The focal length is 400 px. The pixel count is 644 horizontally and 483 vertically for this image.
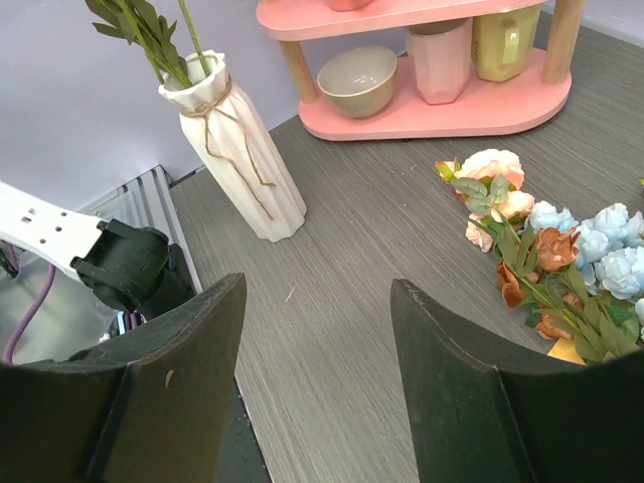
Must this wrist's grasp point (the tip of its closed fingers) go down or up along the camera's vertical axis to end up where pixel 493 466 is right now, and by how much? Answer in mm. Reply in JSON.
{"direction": "down", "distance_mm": 21}

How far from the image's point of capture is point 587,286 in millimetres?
348

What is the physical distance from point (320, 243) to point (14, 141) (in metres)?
0.501

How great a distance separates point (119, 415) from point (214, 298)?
2.27 inches

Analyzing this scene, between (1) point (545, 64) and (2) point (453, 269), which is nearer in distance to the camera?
(2) point (453, 269)

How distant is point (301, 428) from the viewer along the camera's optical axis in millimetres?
394

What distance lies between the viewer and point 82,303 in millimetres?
590

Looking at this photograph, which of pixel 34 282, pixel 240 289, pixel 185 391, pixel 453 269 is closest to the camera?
pixel 185 391

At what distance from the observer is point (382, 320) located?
43.3 centimetres

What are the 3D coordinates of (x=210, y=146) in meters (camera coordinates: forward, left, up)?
(0.399, 0.114, 0.096)

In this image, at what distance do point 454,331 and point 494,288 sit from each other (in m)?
0.359

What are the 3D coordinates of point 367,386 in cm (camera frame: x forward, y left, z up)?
(39.8, -4.5, -14.8)

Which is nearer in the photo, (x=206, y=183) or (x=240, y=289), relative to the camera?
(x=240, y=289)

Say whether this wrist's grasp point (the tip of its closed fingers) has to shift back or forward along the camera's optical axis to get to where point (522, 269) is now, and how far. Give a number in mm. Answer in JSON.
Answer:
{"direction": "forward", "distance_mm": 185}

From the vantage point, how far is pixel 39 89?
0.567m

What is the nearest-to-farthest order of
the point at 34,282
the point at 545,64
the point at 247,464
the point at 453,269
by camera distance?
the point at 247,464 < the point at 453,269 < the point at 545,64 < the point at 34,282

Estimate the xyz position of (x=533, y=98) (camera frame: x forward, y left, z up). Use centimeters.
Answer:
(51.3, -27.6, 18.8)

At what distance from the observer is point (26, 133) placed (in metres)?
0.597

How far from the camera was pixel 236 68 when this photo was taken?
2.188 ft

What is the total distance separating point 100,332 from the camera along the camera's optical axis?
546mm

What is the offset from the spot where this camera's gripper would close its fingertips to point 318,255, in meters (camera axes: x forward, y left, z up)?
(0.359, 0.004, 0.000)

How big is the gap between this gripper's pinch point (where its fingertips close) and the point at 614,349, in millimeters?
275

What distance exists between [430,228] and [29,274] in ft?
2.149

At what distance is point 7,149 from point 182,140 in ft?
0.854

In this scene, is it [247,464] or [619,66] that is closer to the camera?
[247,464]

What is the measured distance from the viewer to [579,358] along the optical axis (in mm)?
354

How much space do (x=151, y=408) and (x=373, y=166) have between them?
1.719ft
